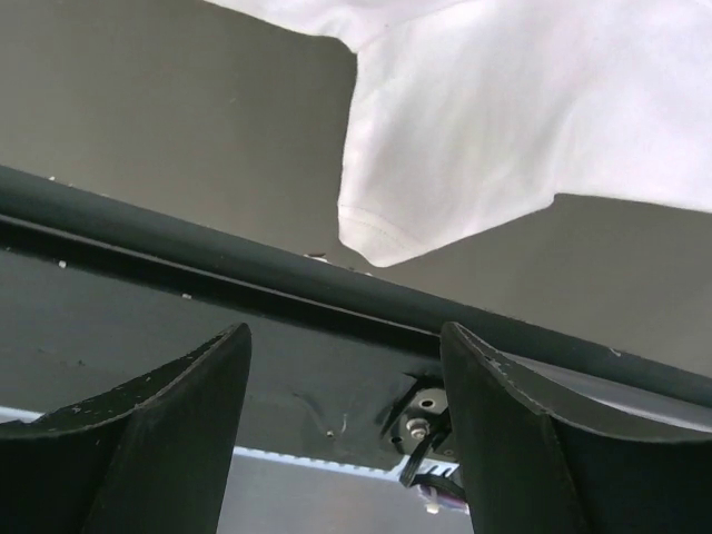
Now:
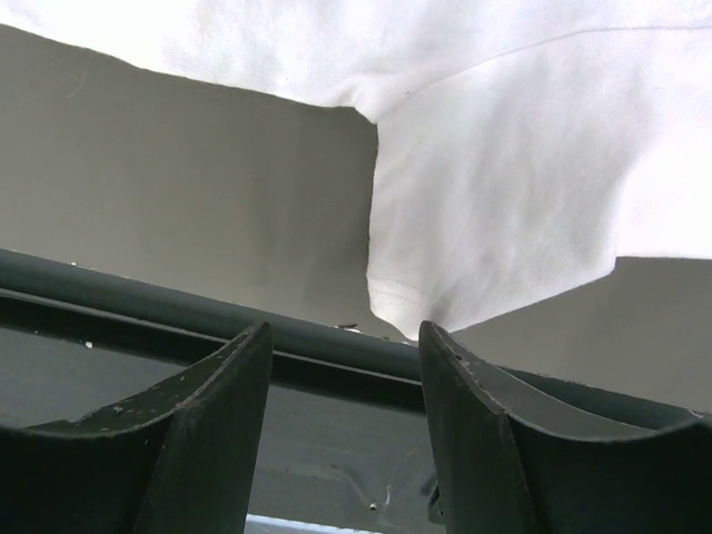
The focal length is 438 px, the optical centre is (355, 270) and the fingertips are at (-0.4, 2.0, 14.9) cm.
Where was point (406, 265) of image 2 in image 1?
[374, 195]
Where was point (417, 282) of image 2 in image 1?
[383, 210]
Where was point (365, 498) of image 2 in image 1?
[322, 426]
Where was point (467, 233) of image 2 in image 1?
[431, 164]
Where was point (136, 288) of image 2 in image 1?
[110, 213]
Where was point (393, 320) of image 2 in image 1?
[359, 248]
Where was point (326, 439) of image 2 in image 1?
[289, 368]
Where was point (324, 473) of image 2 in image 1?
[285, 401]
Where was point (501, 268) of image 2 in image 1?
[457, 198]
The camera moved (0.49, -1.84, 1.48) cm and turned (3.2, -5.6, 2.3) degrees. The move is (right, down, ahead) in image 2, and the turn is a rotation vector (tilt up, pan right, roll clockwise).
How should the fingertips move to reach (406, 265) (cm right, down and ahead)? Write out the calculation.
In image 1: (374, 195)
Lens distortion: small
Without the rotation = (374, 195) rotated by (-3.2, 5.6, -2.3) degrees = (414, 218)
Disparity in y = 218 - 265 = -47 px
Pixels from centre = 218 - 270 = -52 px
Depth = (focal length * move down - pixels from centre * move ahead) / disparity = (438 * (-1.84) - (-52) * 1.48) / (-47) = (-805.92 - (-76.96)) / (-47) = -728.96 / (-47) = 15.5 cm
Right of the camera = (x - centre x) * depth / focal length = (406 - 355) * 15.5 / 438 = 1.8 cm
Down from the camera = (y - centre y) * depth / focal length = (265 - 270) * 15.5 / 438 = -0.2 cm
Offset = (right, down, depth) - fingertips = (1.8, -0.2, 15.5) - (-0.4, 2.0, 14.9) = (2.2, -2.2, 0.6) cm
Would the fingertips close on that exact spot? no
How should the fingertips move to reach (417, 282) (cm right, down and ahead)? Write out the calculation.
In image 1: (383, 210)
Lens distortion: small
Without the rotation = (383, 210) rotated by (-3.2, 5.6, -2.3) degrees = (424, 232)
Disparity in y = 232 - 282 = -50 px
Pixels from centre = 232 - 270 = -38 px
Depth = (focal length * move down - pixels from centre * move ahead) / disparity = (438 * (-1.84) - (-38) * 1.48) / (-50) = (-805.92 - (-56.24)) / (-50) = -749.68 / (-50) = 15.0 cm
Right of the camera = (x - centre x) * depth / focal length = (417 - 355) * 15.0 / 438 = 2.1 cm
Down from the camera = (y - centre y) * depth / focal length = (282 - 270) * 15.0 / 438 = 0.4 cm
Offset = (right, down, depth) - fingertips = (2.1, 0.4, 15.0) - (-0.4, 2.0, 14.9) = (2.5, -1.6, 0.1) cm
Would the fingertips close on that exact spot? maybe
